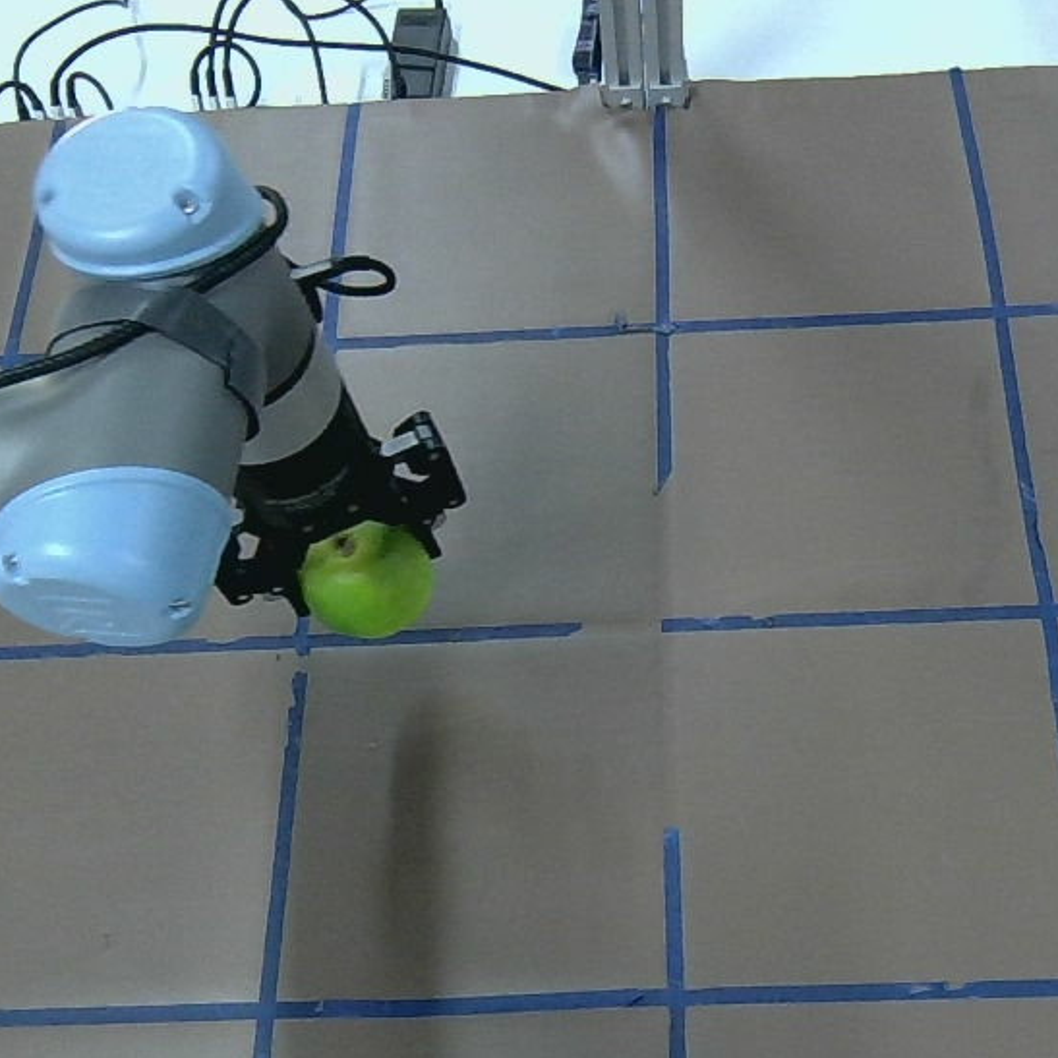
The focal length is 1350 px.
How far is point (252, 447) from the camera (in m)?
0.614
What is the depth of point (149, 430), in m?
0.489
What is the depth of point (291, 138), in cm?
108.6
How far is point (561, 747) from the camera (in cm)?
85.5
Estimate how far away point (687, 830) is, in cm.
82.7
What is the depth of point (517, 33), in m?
1.220
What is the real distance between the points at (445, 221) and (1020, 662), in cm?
54.6
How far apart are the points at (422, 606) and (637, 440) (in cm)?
18.9
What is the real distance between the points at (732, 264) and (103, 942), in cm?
63.4
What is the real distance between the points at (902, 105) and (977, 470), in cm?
33.5
